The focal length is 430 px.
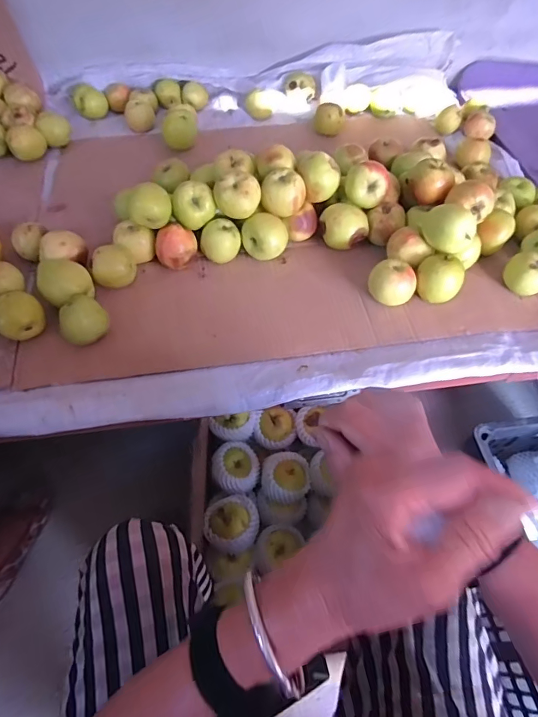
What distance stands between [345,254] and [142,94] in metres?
0.577

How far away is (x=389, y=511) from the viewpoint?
0.206 m

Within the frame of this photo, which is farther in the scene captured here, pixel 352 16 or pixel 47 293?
pixel 352 16

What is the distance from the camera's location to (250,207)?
606 mm

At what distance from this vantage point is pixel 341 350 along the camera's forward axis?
22.65 inches

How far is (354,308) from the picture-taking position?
61.2 cm

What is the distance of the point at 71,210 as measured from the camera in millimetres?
751

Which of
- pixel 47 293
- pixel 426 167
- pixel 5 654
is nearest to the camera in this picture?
pixel 47 293

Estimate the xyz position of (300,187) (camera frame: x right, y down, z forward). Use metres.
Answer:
(0.045, -0.242, 0.614)

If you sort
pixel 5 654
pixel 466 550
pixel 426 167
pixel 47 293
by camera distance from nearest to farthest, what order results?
pixel 466 550
pixel 47 293
pixel 426 167
pixel 5 654

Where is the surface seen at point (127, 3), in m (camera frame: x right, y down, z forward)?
(-0.273, -0.685, 0.834)

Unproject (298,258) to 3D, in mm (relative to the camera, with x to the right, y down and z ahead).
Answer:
(45, -153, 662)

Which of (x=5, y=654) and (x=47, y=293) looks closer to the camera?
(x=47, y=293)

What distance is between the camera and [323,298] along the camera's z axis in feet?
2.041

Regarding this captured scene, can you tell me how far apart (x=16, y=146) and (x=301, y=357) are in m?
0.665

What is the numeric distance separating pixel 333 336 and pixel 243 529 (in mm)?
332

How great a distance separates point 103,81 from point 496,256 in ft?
2.770

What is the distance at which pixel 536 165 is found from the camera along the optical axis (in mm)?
809

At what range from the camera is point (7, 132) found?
78.1cm

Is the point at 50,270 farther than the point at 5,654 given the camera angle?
No

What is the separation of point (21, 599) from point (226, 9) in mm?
1197

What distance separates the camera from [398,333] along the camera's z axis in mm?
587

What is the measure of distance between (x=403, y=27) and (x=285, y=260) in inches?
25.59
